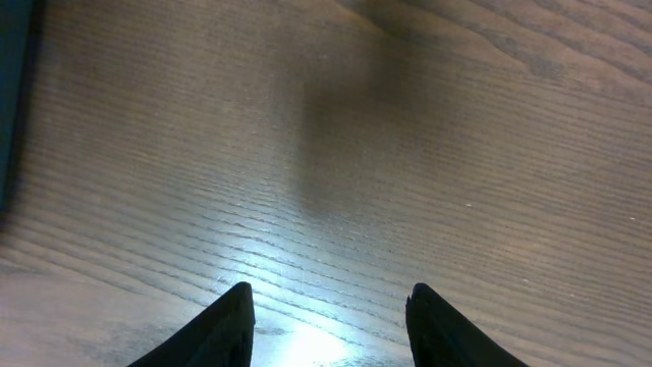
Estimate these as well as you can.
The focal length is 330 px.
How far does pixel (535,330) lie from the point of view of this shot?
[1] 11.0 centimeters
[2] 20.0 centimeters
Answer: 2
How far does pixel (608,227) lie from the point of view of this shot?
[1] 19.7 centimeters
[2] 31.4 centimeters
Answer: 1
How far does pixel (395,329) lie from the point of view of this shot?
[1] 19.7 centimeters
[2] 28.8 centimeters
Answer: 1
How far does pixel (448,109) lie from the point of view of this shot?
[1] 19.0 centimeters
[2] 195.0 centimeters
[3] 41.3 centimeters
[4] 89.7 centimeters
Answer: 1
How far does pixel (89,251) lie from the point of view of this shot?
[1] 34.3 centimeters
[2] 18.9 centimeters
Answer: 2
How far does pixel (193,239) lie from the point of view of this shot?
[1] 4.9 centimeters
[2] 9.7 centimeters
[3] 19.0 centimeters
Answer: 3
